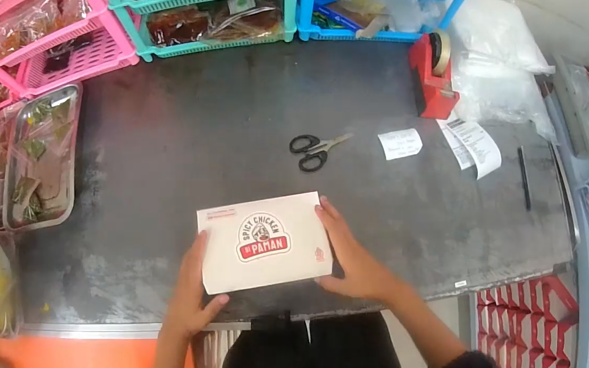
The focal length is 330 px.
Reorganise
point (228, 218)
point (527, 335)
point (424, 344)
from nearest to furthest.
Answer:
point (424, 344), point (228, 218), point (527, 335)

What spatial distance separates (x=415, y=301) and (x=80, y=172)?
606 mm

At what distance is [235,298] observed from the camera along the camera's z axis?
1.585 feet

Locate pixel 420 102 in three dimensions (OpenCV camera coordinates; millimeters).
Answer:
(239, -161, 575)

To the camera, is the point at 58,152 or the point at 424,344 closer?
the point at 424,344

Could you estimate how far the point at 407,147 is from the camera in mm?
562

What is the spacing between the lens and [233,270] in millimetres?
413

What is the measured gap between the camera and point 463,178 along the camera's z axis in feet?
1.82

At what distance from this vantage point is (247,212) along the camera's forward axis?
451 millimetres

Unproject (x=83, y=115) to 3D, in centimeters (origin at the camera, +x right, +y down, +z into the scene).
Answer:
(-42.6, -15.8, 55.6)

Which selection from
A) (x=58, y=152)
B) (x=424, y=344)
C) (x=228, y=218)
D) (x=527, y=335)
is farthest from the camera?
(x=527, y=335)

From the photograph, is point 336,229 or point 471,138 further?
point 471,138

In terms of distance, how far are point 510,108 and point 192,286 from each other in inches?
28.31

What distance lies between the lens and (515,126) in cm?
59.1

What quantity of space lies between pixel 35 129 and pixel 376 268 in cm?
72.0

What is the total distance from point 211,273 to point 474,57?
0.63 metres

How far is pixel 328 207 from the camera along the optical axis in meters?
0.46

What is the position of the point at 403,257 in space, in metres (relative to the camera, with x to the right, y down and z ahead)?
(0.180, 0.117, 0.506)

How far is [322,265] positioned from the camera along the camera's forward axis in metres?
0.41

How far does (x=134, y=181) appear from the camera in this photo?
51.9cm

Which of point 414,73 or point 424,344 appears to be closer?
point 424,344

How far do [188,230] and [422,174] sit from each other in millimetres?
414

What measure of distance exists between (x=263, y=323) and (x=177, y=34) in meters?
0.57
